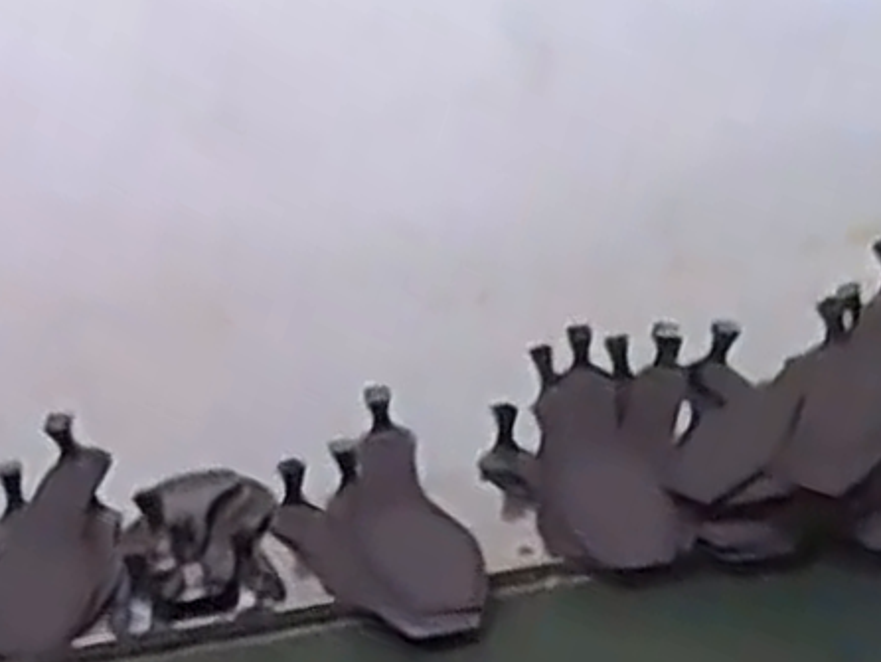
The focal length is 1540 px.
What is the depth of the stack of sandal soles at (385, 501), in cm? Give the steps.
Edge pixels: (334, 444), (451, 643)
Real span ≈ 16.8 cm
Apparent span = √((451 − 334)² + (643 − 444)²) = 231 px
Depth = focal length × real span ÷ apparent span = 1540 × 16.8 ÷ 231 = 112.0 cm
